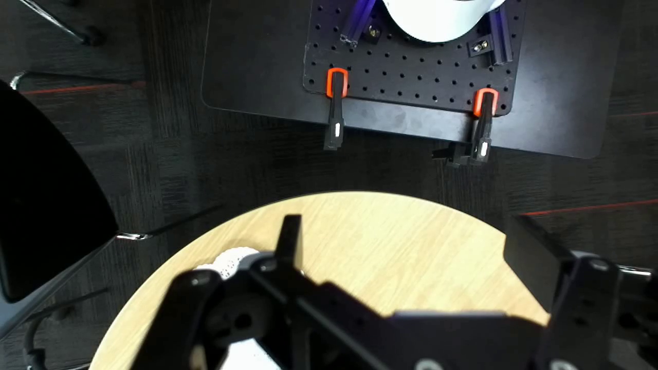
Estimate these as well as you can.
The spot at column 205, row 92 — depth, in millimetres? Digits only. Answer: 541
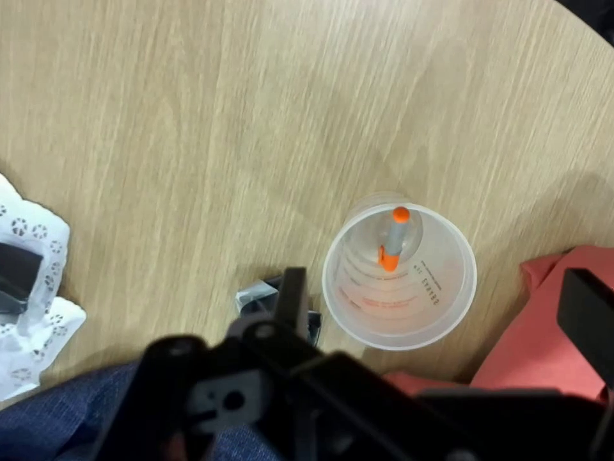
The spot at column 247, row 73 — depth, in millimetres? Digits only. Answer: 353
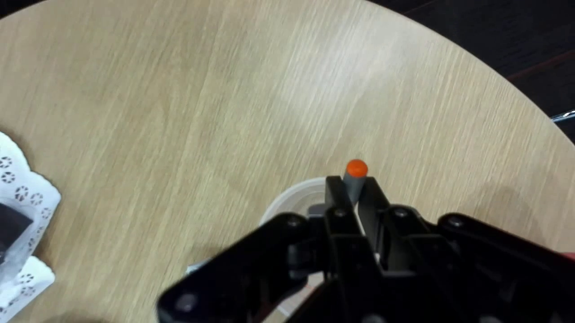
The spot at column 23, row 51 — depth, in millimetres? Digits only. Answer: 327
